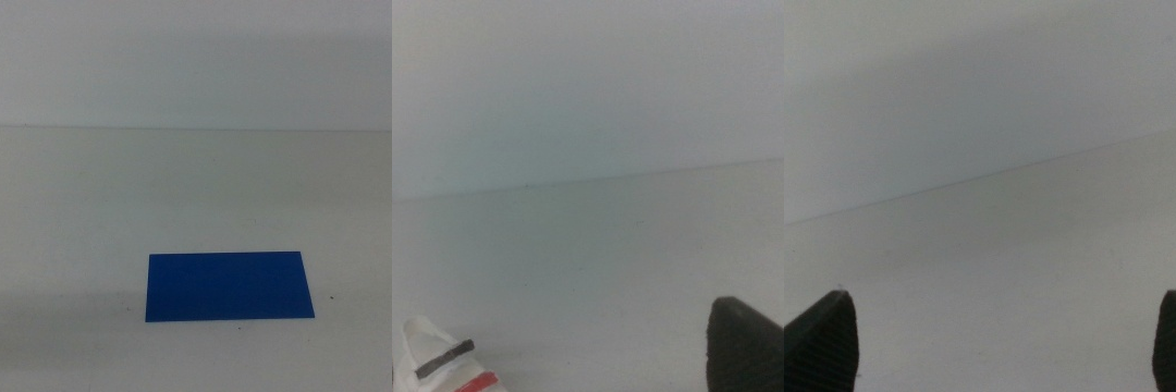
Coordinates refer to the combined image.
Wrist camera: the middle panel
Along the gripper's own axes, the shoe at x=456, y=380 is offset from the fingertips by 47 millimetres left, 130 millimetres down and 139 millimetres forward.
